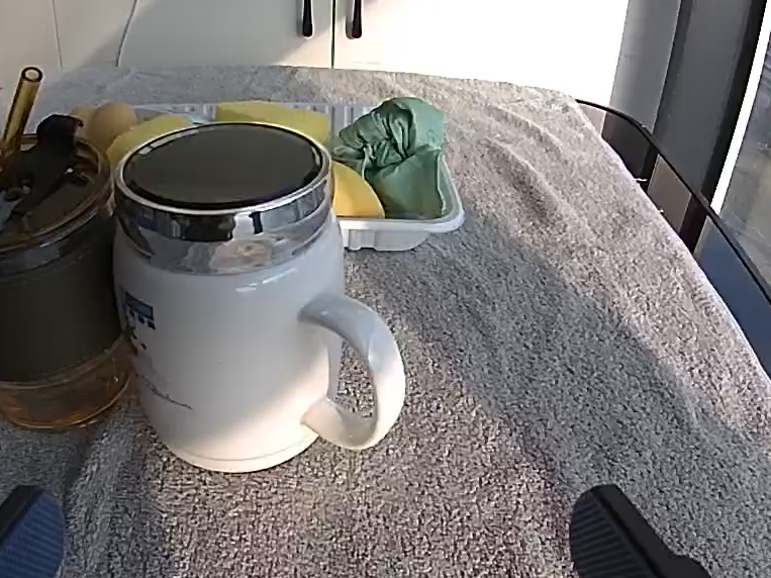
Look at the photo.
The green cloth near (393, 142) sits 39.7 cm from the camera.
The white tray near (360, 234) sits 35.8 cm from the camera.
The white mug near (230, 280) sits 19.4 cm from the camera.
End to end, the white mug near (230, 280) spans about 13.5 cm.
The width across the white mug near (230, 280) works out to 7.8 cm.
